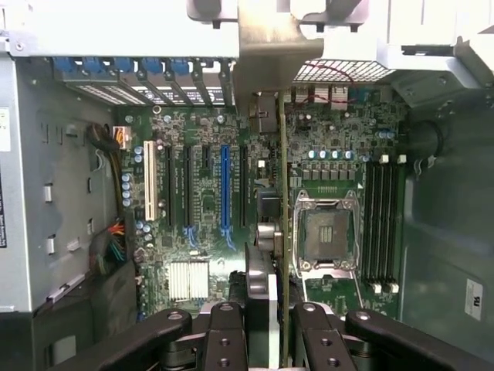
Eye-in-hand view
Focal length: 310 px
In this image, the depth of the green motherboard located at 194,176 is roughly 34.2 cm.
